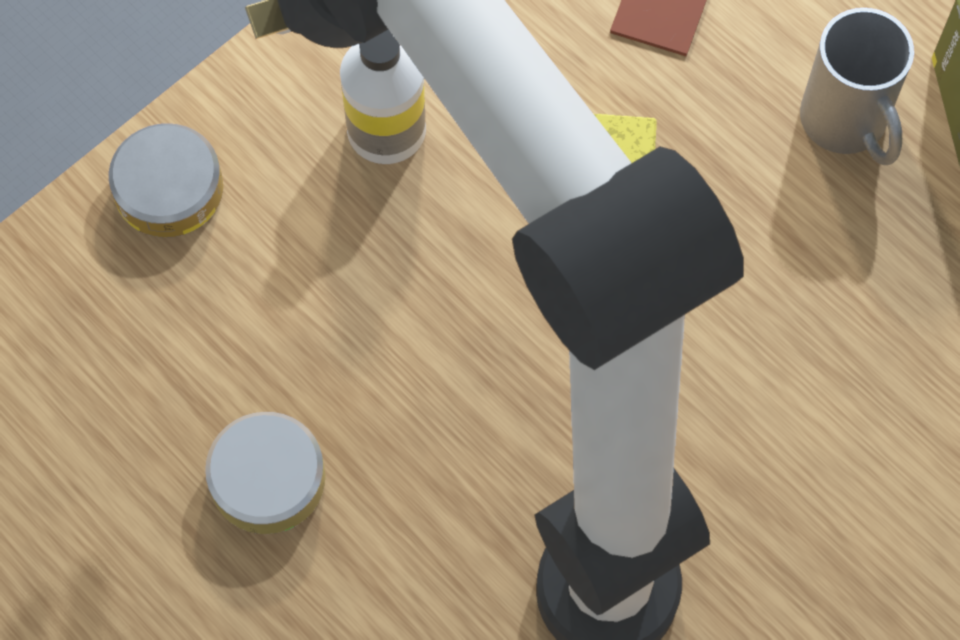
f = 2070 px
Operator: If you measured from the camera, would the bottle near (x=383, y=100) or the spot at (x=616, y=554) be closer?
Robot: The spot at (x=616, y=554)
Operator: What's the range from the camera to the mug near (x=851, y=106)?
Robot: 1.55 metres
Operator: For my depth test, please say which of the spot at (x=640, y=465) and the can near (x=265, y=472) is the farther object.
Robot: The can near (x=265, y=472)
